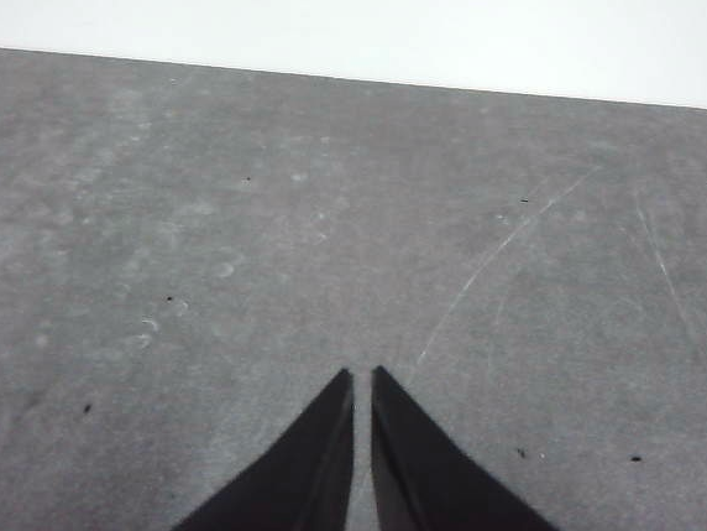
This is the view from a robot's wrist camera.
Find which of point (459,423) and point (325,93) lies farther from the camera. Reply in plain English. As for point (459,423) and point (325,93), the farther away is point (325,93).
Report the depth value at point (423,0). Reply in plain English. The distance between the camera and point (423,0) comes out to 24.7 in.
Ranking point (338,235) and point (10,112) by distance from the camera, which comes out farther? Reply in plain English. Given point (338,235) and point (10,112), the farther one from the lens is point (10,112).
